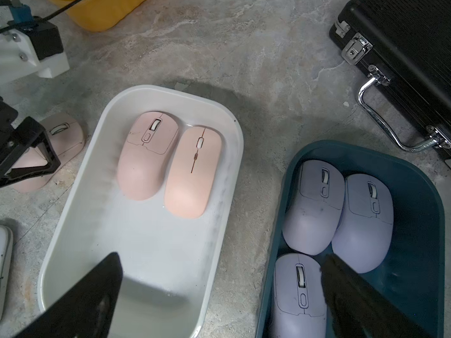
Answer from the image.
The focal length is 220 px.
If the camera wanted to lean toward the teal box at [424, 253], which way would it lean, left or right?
Right.

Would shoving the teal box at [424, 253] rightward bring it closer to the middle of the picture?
No.

